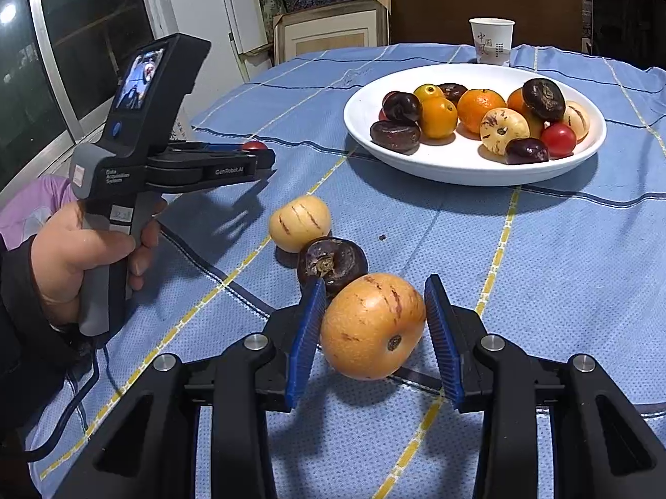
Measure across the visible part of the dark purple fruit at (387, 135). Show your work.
Physical size ≈ 4.2 cm
Opposite edges: (370, 133), (419, 140)
Apparent size = √((419 − 370)² + (140 − 133)²) = 49 px
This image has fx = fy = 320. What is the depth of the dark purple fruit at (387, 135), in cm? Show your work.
Distance = focal length × physical size / apparent size = 320 × 4.2 / 49 = 27.4 cm
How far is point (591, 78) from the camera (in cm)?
40.4
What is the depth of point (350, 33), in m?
1.28
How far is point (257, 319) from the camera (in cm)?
17.1
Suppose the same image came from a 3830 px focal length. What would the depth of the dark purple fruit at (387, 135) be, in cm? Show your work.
Distance = focal length × physical size / apparent size = 3830 × 4.2 / 49 = 328.3 cm
